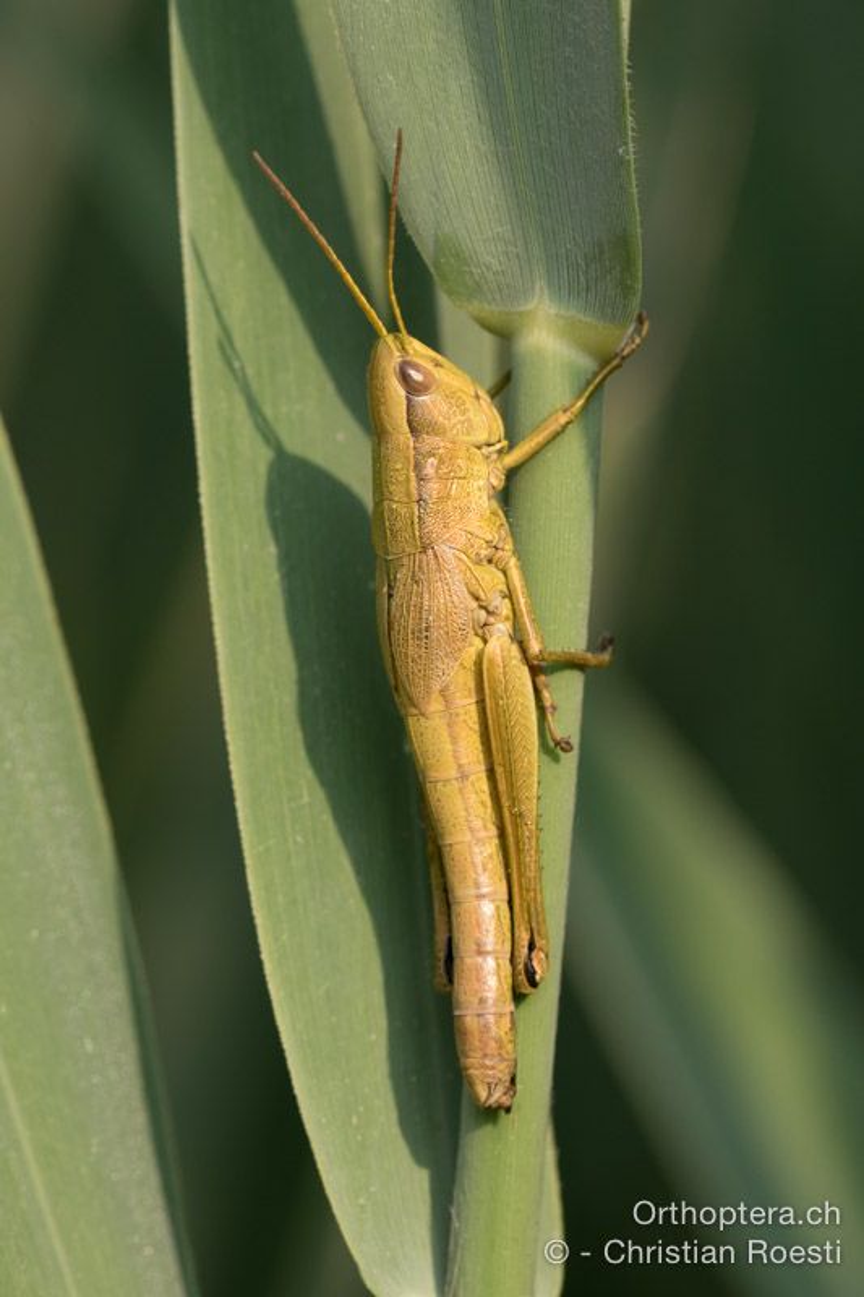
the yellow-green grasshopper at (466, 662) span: 2.9 centimeters
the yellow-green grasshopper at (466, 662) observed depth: 6.3 centimeters
